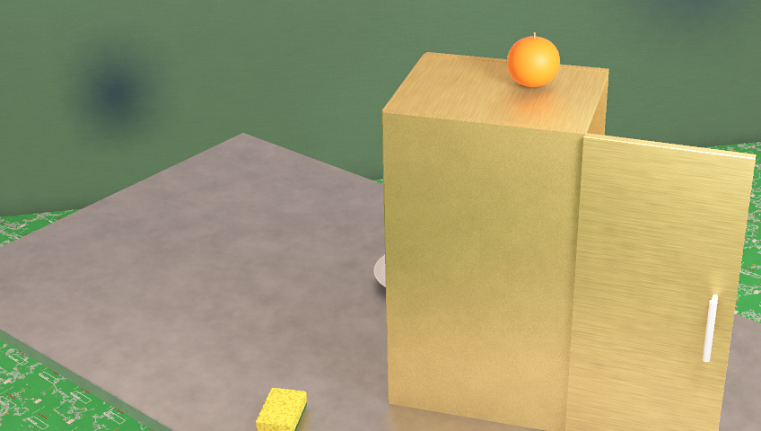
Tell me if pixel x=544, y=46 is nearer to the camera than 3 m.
yes
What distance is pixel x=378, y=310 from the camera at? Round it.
approx. 2.4 m
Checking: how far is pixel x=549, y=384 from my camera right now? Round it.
approx. 2.0 m
